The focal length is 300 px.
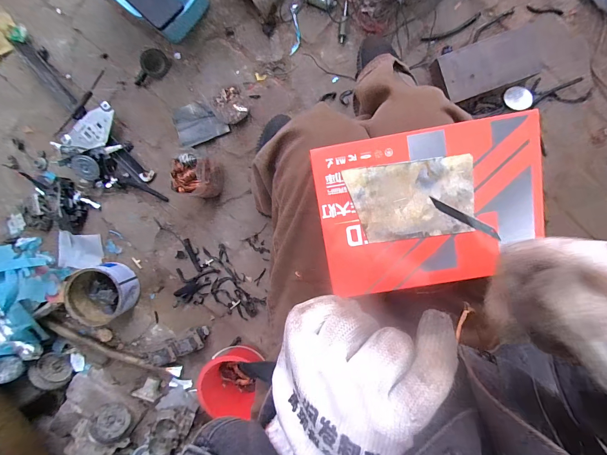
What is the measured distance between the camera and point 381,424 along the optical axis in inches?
5.68

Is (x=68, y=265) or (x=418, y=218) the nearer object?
(x=418, y=218)

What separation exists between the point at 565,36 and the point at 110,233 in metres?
1.30

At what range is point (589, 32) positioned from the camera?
2.415ft

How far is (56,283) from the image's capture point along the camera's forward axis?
86.2cm

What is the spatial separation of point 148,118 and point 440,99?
777mm

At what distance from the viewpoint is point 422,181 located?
11.36 inches

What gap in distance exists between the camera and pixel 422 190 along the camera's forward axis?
0.951 ft

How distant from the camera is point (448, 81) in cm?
72.6

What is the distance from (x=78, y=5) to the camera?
825 mm

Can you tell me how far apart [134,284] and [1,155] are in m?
0.54

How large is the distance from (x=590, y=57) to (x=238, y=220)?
0.98 meters

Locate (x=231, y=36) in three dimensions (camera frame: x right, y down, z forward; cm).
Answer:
(-18.9, -50.5, 80.3)

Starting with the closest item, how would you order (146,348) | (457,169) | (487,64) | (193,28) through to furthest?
(457,169) < (487,64) < (193,28) < (146,348)

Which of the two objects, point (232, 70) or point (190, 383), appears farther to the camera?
point (190, 383)

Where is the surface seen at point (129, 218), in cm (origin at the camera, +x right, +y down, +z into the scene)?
(-50.1, -2.5, 87.3)

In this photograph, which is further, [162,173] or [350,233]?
[162,173]

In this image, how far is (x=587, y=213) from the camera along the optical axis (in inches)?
31.75

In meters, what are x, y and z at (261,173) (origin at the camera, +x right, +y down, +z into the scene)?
(-0.056, -0.071, 0.405)

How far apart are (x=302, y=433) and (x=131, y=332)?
897 mm

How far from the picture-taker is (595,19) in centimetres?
72.7

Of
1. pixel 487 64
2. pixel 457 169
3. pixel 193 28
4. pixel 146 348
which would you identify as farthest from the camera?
pixel 146 348

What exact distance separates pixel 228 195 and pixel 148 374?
0.58 meters
